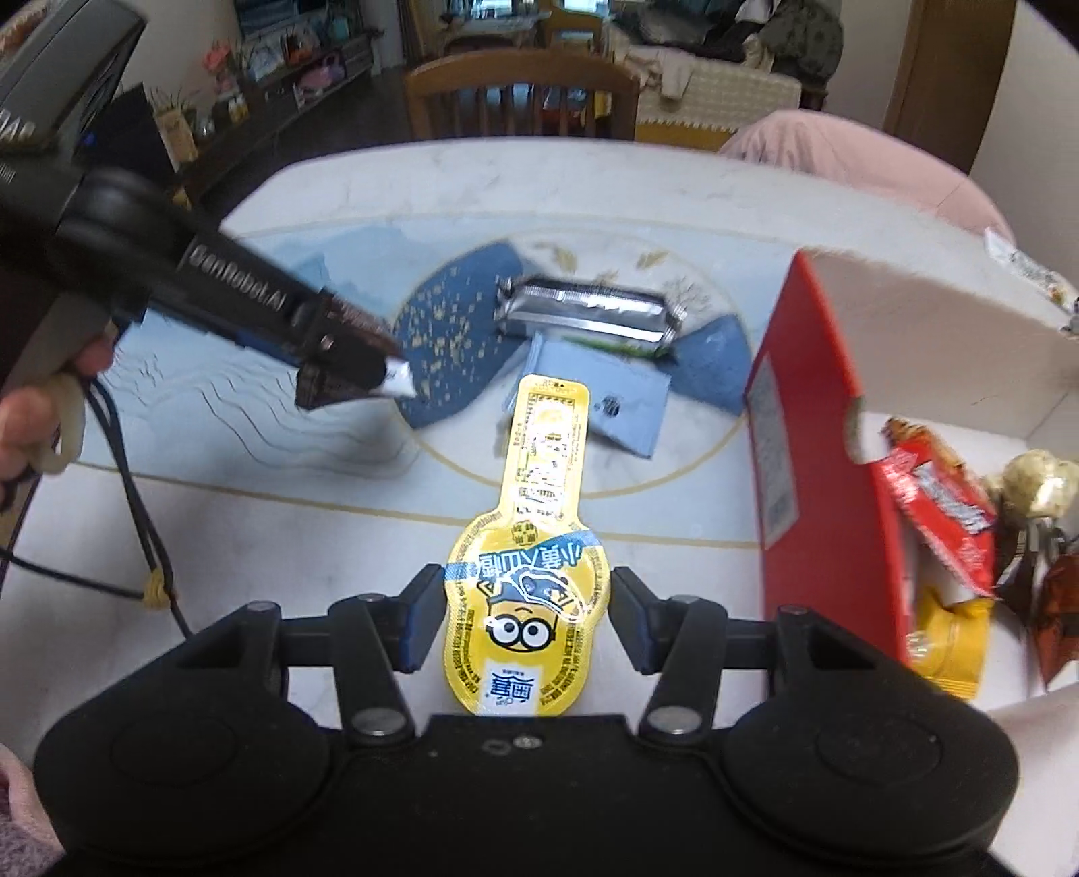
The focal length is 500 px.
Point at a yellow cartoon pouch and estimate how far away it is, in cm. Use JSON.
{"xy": [526, 571], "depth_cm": 13.0}
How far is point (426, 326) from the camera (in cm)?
33.2
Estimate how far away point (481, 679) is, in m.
0.124
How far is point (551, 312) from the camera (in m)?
0.306
